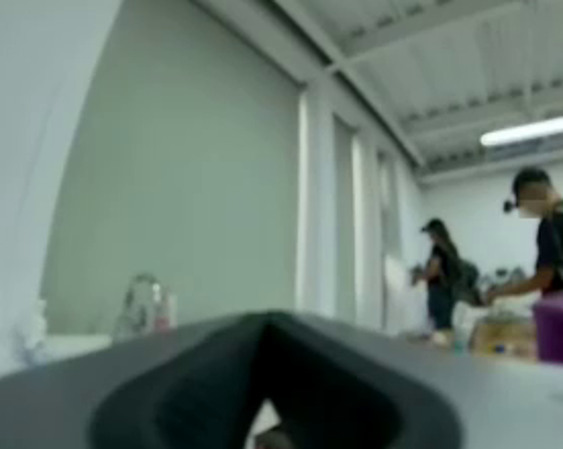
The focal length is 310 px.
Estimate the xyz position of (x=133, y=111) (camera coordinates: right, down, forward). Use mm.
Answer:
(-625, -461, 1137)

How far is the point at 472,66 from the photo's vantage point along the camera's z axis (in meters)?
2.392

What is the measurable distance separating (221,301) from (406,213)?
308.3 cm

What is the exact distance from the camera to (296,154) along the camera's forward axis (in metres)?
2.173

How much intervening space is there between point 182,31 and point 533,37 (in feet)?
9.177

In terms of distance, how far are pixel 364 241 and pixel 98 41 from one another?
2.678m

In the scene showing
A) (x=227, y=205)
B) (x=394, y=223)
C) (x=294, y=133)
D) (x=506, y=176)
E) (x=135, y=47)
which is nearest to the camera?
(x=135, y=47)

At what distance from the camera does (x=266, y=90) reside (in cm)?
192.1

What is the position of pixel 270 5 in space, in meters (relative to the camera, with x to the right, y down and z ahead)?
(-0.057, -1.413, 1.658)

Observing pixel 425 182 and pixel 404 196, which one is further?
pixel 425 182

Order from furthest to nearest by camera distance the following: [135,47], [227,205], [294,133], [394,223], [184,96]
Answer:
[394,223] → [294,133] → [227,205] → [184,96] → [135,47]

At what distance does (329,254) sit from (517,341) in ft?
5.448

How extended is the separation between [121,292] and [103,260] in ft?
0.478

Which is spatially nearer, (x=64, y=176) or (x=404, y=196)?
(x=64, y=176)

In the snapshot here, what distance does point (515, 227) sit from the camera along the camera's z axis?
3.849 meters

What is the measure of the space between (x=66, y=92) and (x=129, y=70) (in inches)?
16.31

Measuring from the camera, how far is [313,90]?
7.430 feet

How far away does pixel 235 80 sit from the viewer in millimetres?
1673

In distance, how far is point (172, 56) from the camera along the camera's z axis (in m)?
1.293

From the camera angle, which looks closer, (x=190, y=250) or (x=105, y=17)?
(x=105, y=17)

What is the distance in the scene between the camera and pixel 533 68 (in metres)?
2.287

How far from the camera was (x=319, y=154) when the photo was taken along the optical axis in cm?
216.0

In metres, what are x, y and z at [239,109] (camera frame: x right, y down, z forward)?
(-0.244, -0.672, 1.690)
